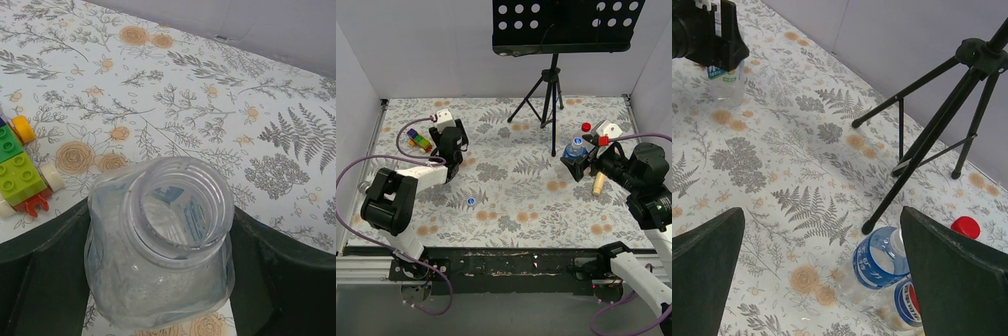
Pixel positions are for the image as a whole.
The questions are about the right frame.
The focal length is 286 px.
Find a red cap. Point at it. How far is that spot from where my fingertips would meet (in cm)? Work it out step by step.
Where the fingertips would meet: pixel (822, 213), depth ≈ 14.9 cm
Red cap: pixel (965, 226), depth ≈ 35.4 cm
Forward = object depth - fingertip depth = 35.4 - 14.9 = 20.5 cm
Right of the fingertips ≈ 17.7 cm
Down from the fingertips ≈ 4.3 cm
Straight-line distance = √(forward² + right² + down²) = √(20.5² + 17.7² + 4.3²) = 27.4 cm
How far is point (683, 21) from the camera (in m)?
0.381
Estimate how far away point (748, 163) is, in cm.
54.2
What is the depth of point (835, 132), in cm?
62.9
